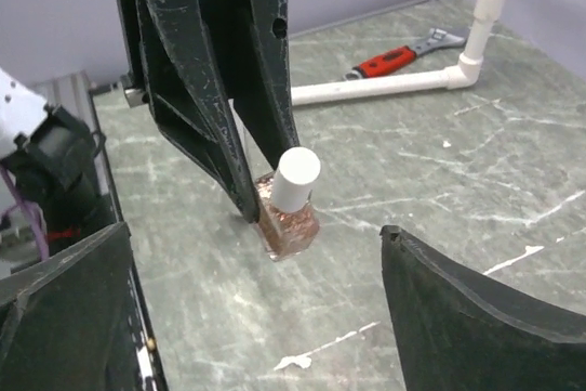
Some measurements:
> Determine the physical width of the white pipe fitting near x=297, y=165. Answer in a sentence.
In reality, the white pipe fitting near x=297, y=165 is 0.6in wide.
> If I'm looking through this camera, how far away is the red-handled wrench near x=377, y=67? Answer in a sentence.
The red-handled wrench near x=377, y=67 has a depth from the camera of 29.0in.
